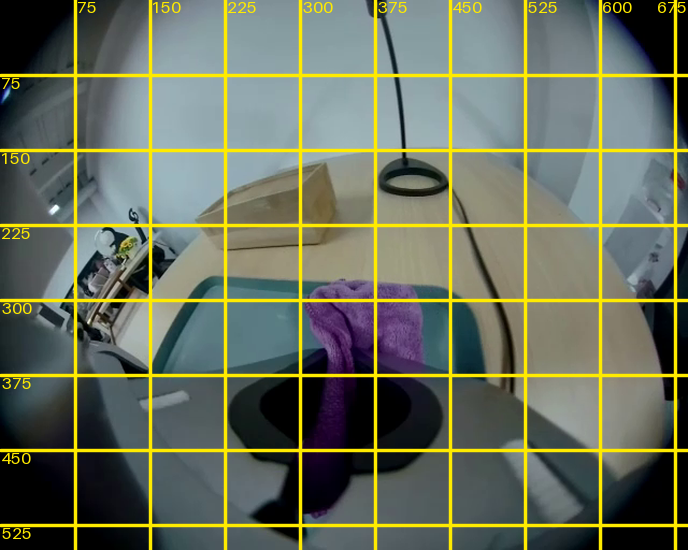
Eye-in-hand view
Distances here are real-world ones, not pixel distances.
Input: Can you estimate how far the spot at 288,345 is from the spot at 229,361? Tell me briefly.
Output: Around 69 mm, point to point.
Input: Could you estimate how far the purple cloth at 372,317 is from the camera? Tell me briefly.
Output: Maybe 100 mm.
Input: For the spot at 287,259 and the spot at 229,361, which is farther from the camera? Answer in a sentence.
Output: That's the spot at 287,259.
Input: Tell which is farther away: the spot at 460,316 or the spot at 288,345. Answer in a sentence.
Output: The spot at 288,345 is the farther one.
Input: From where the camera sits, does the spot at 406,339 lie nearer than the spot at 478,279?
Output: yes
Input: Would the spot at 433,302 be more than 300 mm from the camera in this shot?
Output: no
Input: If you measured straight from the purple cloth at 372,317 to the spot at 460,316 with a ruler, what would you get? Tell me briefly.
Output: Approximately 76 mm.
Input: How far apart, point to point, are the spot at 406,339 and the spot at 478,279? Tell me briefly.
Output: Roughly 104 mm.
